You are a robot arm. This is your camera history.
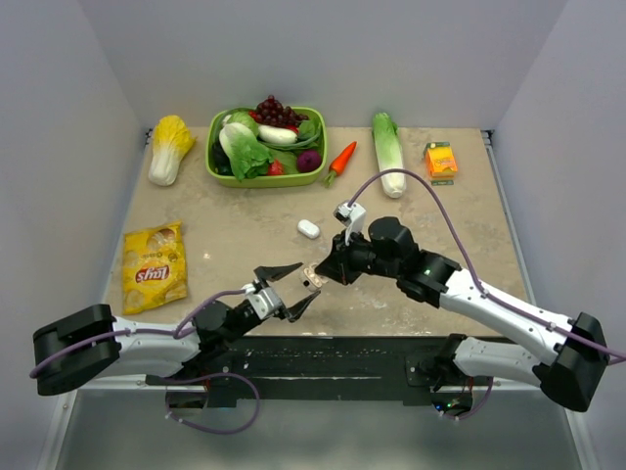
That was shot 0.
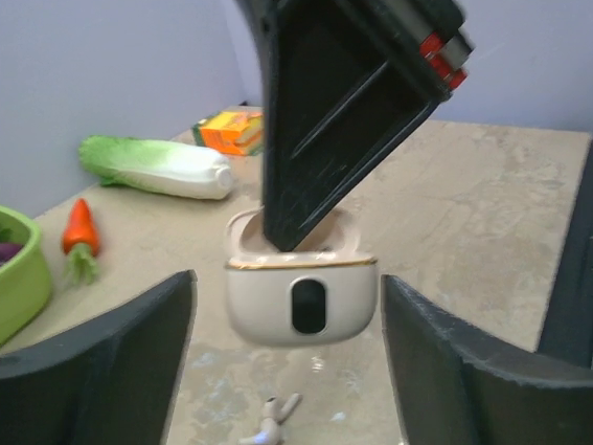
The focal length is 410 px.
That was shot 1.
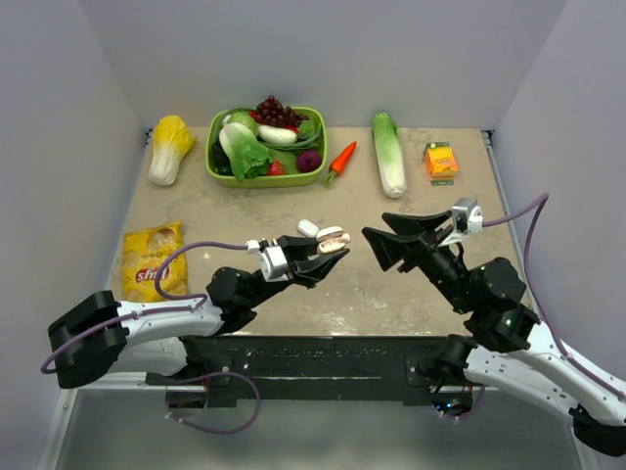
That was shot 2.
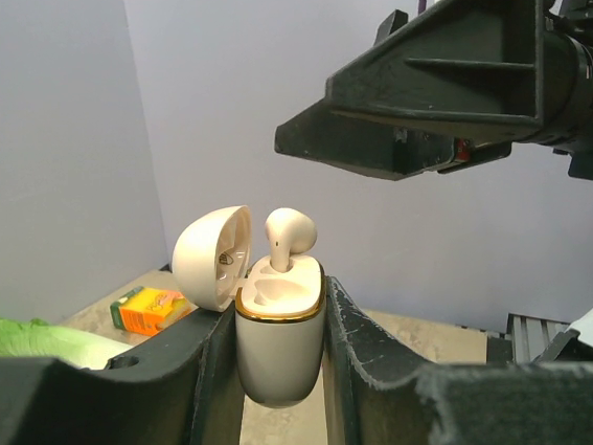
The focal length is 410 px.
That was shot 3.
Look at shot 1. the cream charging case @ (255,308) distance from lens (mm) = 129
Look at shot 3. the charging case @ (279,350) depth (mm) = 111
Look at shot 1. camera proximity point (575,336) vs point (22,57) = point (575,336)
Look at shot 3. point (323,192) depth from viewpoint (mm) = 743
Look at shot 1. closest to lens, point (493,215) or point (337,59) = point (337,59)
